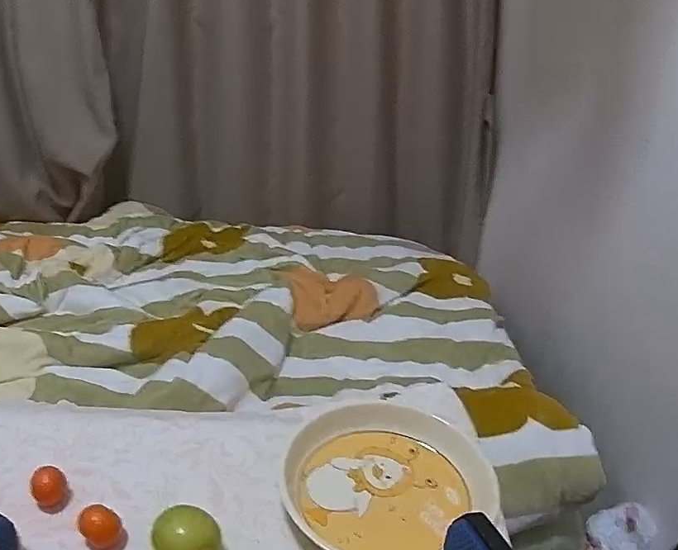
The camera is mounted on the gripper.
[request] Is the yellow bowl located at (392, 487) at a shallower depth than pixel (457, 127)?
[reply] Yes
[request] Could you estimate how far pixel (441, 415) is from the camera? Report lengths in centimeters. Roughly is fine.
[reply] 53 cm
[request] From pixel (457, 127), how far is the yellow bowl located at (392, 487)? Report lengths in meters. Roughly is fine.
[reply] 1.30 m
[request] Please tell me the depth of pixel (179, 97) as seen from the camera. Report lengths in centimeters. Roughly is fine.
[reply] 138 cm
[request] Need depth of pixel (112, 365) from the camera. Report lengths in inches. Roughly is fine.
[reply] 33 in
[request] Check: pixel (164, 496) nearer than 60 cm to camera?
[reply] Yes
